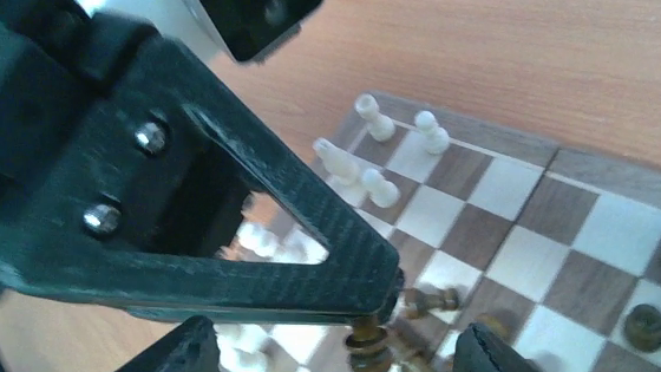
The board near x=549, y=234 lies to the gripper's right.
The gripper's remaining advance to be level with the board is 11.8 cm.
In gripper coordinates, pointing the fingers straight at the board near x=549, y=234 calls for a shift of 10.1 cm right and 5.3 cm down.
